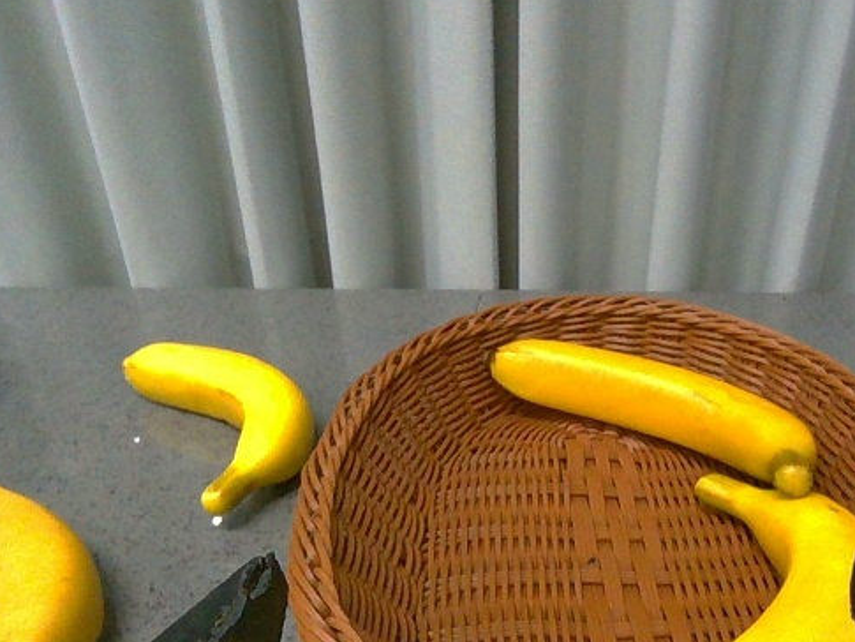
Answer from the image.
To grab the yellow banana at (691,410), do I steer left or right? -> right
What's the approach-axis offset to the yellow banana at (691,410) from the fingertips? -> ~24.4cm
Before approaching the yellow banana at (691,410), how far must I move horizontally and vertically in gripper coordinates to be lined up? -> right: 9.7cm and down: 11.5cm
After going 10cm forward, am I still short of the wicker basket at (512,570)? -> yes
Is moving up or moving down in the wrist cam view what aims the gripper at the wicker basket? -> down
